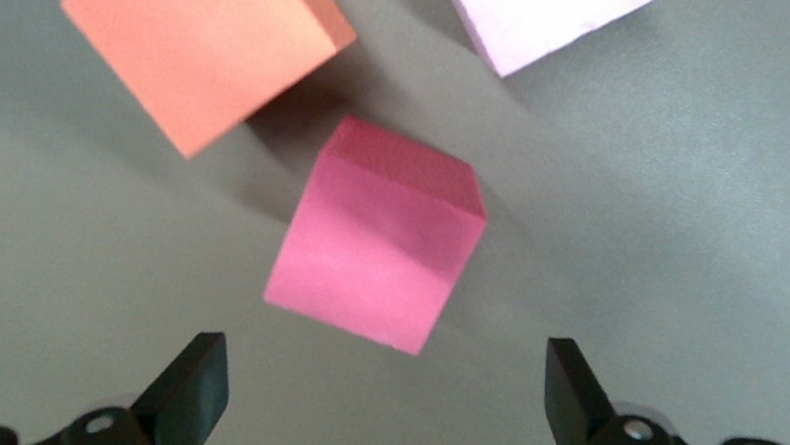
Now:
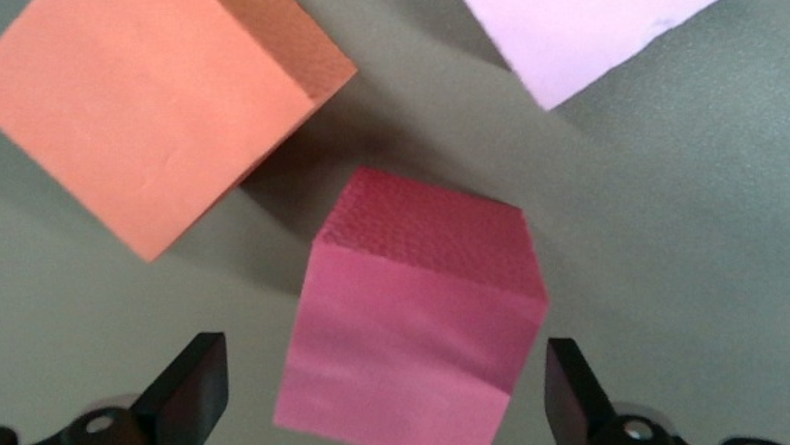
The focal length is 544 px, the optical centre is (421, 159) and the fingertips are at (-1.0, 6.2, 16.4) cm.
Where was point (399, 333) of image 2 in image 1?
[373, 231]
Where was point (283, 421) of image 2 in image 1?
[271, 298]
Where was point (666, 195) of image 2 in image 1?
[583, 167]
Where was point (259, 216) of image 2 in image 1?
[262, 152]
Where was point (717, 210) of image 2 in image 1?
[620, 184]
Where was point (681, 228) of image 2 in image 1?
[592, 195]
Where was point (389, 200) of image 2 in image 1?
[372, 140]
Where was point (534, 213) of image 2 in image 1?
[482, 170]
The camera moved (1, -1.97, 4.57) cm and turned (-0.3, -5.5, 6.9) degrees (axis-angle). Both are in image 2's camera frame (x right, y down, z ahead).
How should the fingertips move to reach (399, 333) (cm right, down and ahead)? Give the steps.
Same point in image 1: (373, 231)
Lens distortion: small
Corrected for the turn = (373, 231) rotated by (0.3, 5.5, -6.9) degrees = (434, 230)
Parallax in y = 230 - 333 = -103 px
Pixels from centre = 230 - 159 = 71 px
Depth = (focal length × move down - pixels from centre × move ahead) / parallax = (544 × (-1.97) - 71 × 4.57) / (-103) = (-1071.68 - 324.47) / (-103) = -1396.15 / (-103) = 13.6 cm
Right of the camera = (x - centre x) × depth / focal length = (399 - 421) × 13.6 / 544 = -0.5 cm
Down from the camera = (y - centre y) × depth / focal length = (333 - 159) × 13.6 / 544 = 4.4 cm
Offset = (right, down, depth) - fingertips = (-0.5, 4.4, 13.6) - (-1.0, 6.2, 16.4) = (0.5, -1.8, -2.8) cm
Between the fingers? no
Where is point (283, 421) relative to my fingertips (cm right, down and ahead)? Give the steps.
Same point in image 1: (271, 298)
Lens distortion: small
Corrected for the turn = (271, 298) rotated by (0.3, 5.5, -6.9) degrees = (343, 306)
Parallax in y = 306 - 421 = -115 px
Pixels from centre = 306 - 159 = 147 px
Depth = (focal length × move down - pixels from centre × move ahead) / parallax = (544 × (-1.97) - 147 × 4.57) / (-115) = (-1071.68 - 671.79) / (-115) = -1743.47 / (-115) = 15.2 cm
Right of the camera = (x - centre x) × depth / focal length = (283 - 421) × 15.2 / 544 = -3.9 cm
Down from the camera = (y - centre y) × depth / focal length = (421 - 159) × 15.2 / 544 = 7.3 cm
Offset = (right, down, depth) - fingertips = (-3.9, 7.3, 15.2) - (-1.0, 6.2, 16.4) = (-2.9, 1.1, -1.2) cm
Between the fingers? maybe
